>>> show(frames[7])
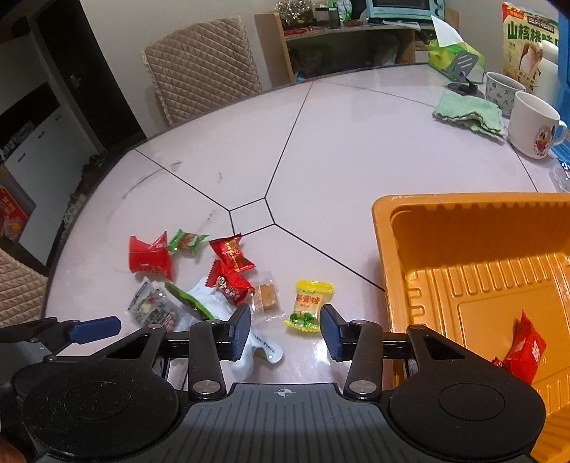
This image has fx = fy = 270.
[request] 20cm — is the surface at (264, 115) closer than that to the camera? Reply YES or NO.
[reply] NO.
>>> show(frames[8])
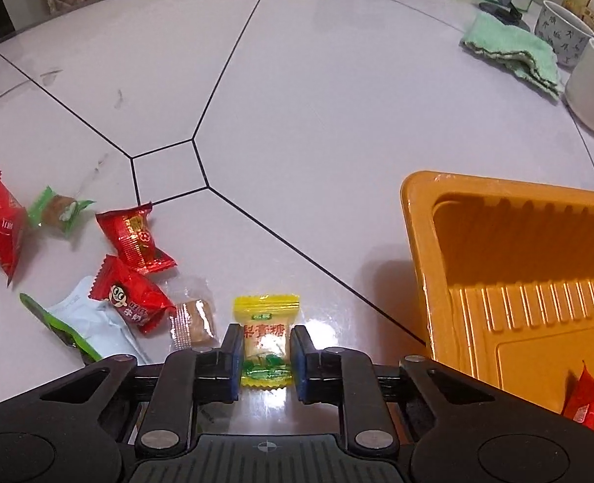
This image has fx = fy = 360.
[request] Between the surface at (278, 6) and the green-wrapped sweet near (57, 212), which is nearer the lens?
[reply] The green-wrapped sweet near (57, 212).
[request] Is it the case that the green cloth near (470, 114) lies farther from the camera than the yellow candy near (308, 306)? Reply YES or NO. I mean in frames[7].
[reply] YES.
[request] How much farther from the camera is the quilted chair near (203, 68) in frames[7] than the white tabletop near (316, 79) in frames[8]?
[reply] 59.7cm.
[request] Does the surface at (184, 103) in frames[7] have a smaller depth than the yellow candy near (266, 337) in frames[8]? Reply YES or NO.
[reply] NO.
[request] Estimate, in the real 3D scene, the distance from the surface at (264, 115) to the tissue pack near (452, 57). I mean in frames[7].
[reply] About 45.3cm.
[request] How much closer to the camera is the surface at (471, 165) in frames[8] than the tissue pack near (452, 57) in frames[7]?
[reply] 14.5cm.
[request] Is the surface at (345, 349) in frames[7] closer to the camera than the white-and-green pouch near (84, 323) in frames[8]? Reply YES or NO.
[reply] YES.
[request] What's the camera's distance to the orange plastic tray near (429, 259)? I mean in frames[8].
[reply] About 13.0cm.
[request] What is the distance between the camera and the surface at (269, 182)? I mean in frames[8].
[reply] About 22.5cm.
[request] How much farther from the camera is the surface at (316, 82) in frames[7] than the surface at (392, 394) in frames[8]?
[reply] 42.1cm.
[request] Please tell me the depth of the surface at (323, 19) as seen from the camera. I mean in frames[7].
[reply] About 76.5cm.
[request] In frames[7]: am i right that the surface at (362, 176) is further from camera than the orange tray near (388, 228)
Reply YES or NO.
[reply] YES.
